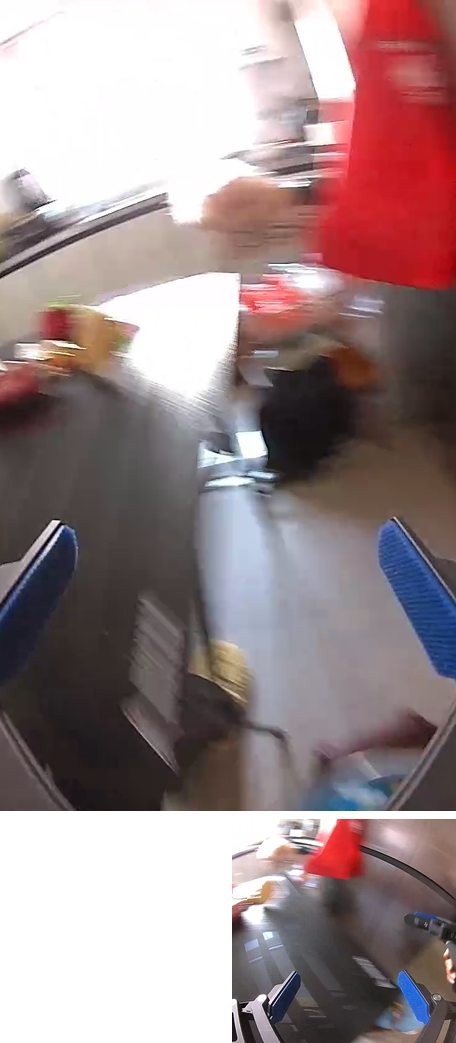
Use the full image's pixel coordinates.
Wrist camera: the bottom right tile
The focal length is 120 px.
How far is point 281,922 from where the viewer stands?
28.9 cm

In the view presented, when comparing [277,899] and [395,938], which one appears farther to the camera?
[395,938]

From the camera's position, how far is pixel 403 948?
0.778 meters

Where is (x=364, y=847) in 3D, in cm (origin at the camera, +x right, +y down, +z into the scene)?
(12.7, -55.9, 66.8)

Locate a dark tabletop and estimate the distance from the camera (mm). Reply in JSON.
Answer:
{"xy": [305, 956], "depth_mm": 238}

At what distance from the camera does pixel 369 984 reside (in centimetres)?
22.0

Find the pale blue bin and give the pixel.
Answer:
(395,1021)

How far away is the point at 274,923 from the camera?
0.923ft

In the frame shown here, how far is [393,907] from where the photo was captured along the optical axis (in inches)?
28.22

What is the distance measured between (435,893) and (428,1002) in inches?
25.51

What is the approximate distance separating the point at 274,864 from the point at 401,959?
1208 mm

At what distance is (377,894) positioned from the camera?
2.512 ft

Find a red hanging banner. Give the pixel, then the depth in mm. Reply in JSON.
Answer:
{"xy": [341, 845], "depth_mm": 644}

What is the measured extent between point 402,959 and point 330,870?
2.677ft

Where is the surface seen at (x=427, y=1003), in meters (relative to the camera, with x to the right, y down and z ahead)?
(0.055, 0.047, 0.056)

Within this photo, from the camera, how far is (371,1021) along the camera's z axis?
0.166 m

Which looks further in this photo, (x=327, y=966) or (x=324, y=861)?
(x=324, y=861)

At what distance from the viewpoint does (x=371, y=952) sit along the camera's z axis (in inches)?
41.33

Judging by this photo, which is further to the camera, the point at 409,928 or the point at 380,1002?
the point at 409,928

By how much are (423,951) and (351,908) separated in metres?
0.651
